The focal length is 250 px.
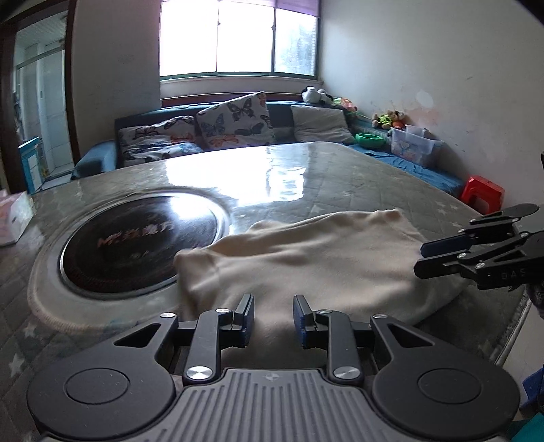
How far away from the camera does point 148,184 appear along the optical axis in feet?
1.433

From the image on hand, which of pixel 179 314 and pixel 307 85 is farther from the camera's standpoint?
pixel 307 85

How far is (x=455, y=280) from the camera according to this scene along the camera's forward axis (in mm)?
210

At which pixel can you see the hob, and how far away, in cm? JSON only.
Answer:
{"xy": [139, 241], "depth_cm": 28.5}

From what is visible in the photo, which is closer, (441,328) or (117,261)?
(441,328)

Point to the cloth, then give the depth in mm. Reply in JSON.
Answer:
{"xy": [306, 262], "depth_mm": 228}

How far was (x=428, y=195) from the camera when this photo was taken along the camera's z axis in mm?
440

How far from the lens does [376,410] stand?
45 mm

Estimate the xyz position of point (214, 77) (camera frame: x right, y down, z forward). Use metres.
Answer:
(-0.637, -1.757, 2.275)

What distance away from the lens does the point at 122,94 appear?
4.973 ft

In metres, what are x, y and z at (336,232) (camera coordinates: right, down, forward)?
(0.069, -0.008, 0.272)

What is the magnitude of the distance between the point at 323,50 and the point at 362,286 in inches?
136.81

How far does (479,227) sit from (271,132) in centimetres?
207.1

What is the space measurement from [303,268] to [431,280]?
0.131 meters

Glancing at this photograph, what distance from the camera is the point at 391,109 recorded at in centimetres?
206.3

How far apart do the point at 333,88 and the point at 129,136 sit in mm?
2433

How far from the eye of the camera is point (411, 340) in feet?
0.255

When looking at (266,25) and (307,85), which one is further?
(307,85)

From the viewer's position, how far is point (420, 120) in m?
1.815
